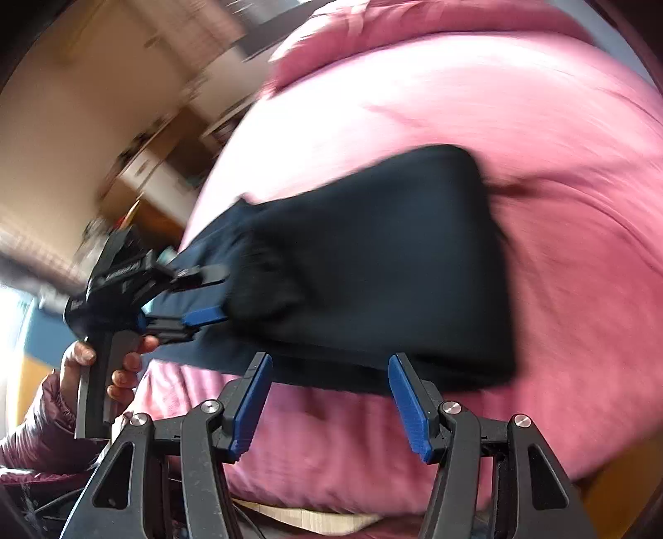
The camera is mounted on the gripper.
Is the gap between the camera and the surface at column 211, row 135 smaller than 3m? Answer yes or no. Answer: yes
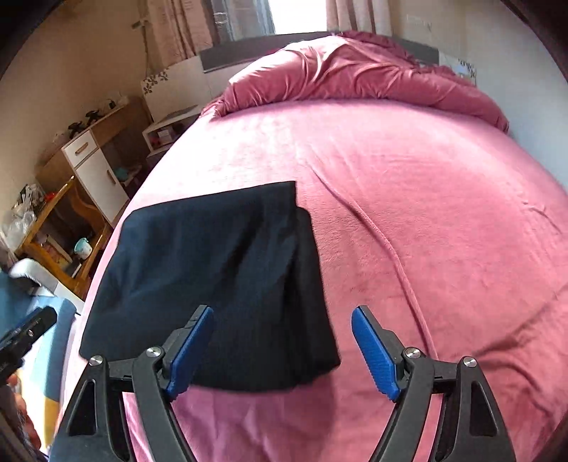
Is the gap between the camera and the surface at column 356, row 303 smaller than 0.36m? Answer yes or no. Answer: yes
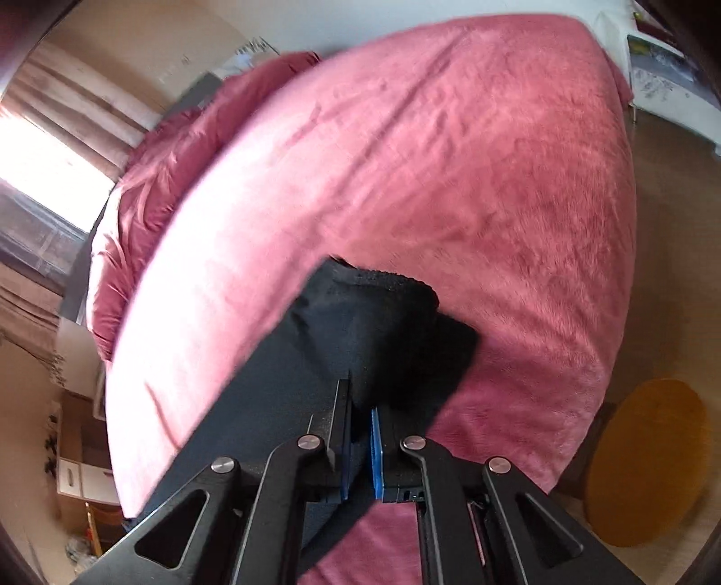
Is the gap between the camera and the surface at column 173, row 292 smaller than 1m? Answer yes or no. Answer: yes
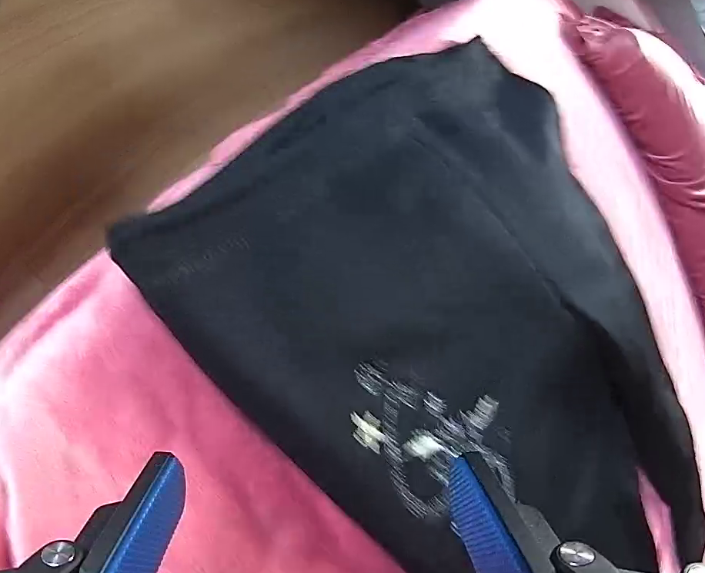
Is the gap between the camera and the surface at column 7, row 78 smaller than 1m? Answer yes or no. Answer: yes
